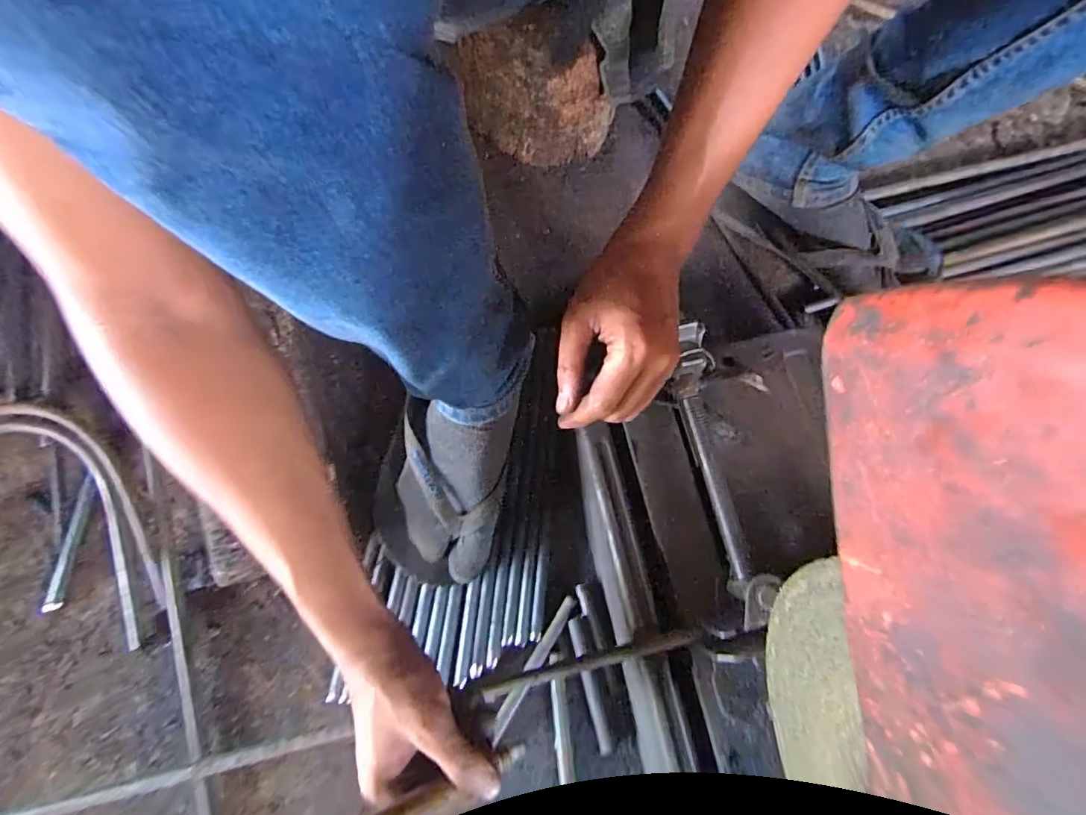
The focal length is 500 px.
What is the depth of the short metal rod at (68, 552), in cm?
47.9
